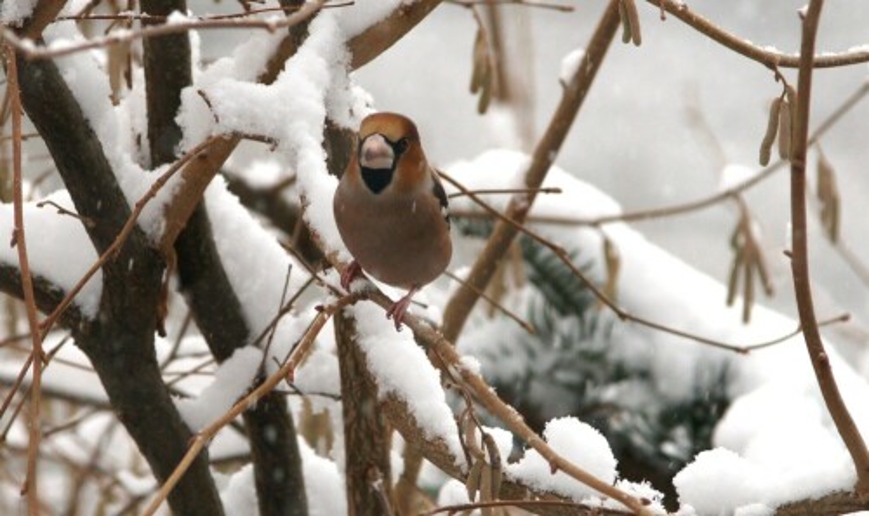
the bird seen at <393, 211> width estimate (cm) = 8.8
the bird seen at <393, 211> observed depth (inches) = 60.3
